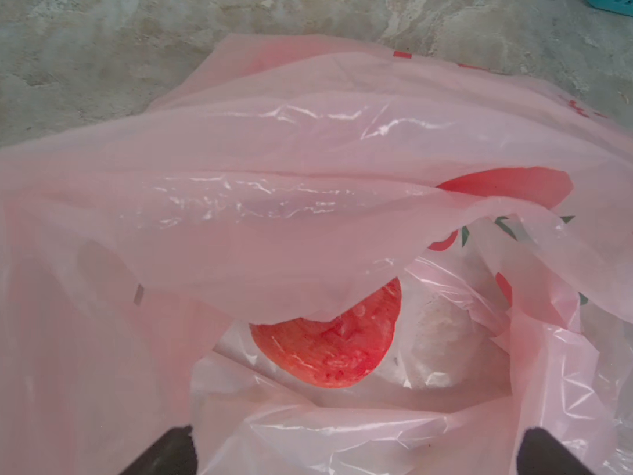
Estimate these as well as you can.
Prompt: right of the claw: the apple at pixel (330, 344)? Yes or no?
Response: No.

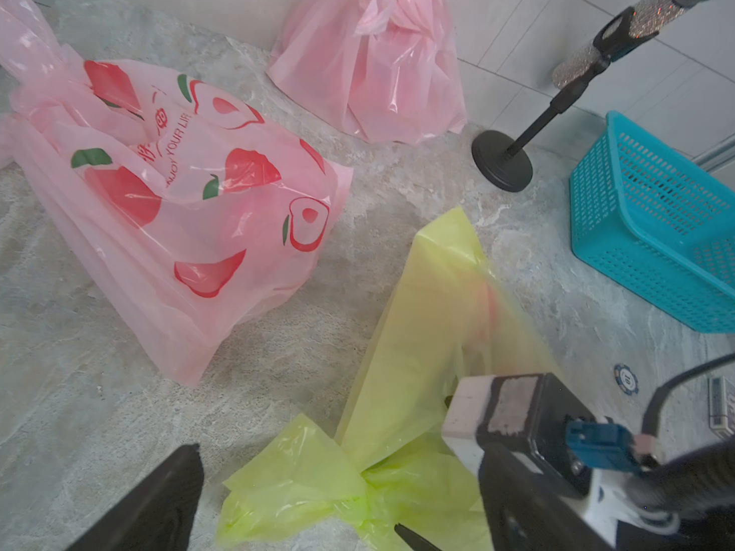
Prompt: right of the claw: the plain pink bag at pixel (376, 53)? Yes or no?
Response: Yes.

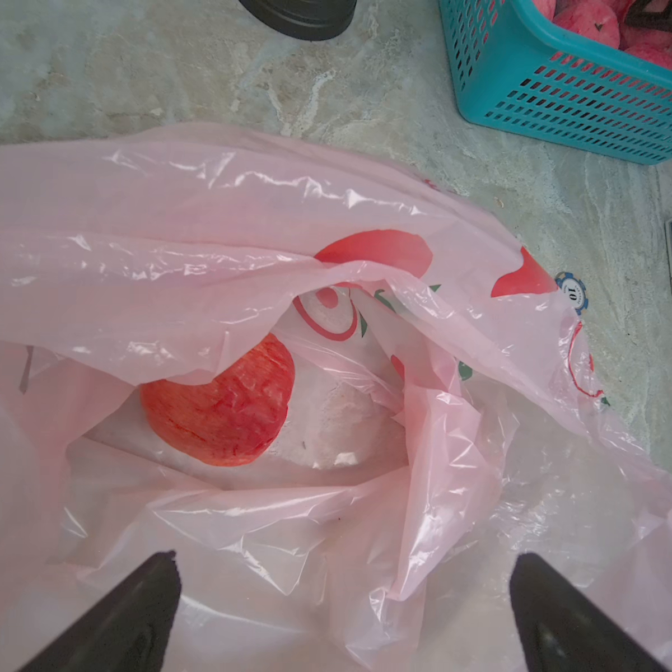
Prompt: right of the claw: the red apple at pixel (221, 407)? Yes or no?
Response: No.

